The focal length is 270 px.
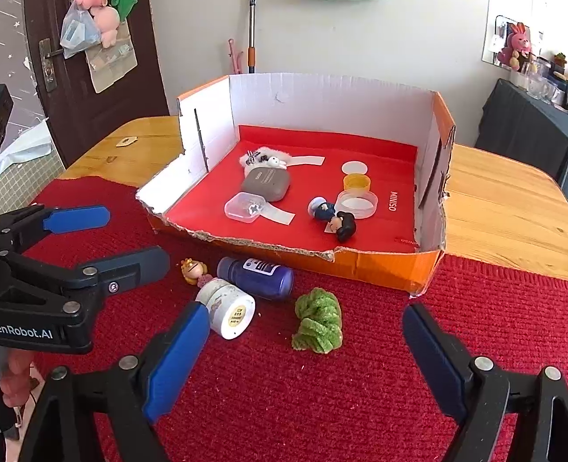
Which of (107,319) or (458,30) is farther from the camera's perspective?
(458,30)

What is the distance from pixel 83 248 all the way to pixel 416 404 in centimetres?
36.9

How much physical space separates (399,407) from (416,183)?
0.829ft

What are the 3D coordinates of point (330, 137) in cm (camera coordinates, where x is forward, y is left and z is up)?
(34.7, -6.1, 12.4)

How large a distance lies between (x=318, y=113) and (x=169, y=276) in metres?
0.265

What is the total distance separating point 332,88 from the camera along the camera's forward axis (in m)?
0.306

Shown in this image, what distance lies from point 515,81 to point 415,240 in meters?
1.172

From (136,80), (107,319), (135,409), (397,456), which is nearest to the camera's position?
(135,409)

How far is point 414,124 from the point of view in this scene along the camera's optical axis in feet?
0.941

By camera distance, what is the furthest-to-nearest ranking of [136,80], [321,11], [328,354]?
[136,80] > [321,11] > [328,354]

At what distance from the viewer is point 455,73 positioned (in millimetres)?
892

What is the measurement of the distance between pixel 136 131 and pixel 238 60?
0.953m

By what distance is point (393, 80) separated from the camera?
1.043 metres

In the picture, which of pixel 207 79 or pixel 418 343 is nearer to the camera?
pixel 418 343

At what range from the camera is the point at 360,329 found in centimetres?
18.4

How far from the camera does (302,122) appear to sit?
35.0 centimetres

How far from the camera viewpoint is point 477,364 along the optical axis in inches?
2.34

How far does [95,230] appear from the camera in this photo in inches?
11.43

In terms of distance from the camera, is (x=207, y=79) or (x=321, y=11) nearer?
(x=321, y=11)

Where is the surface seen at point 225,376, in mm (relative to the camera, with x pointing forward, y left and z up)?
(167, 42, -100)

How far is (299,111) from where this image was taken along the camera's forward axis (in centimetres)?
34.2

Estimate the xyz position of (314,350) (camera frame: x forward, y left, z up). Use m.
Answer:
(0.163, -0.019, -0.077)
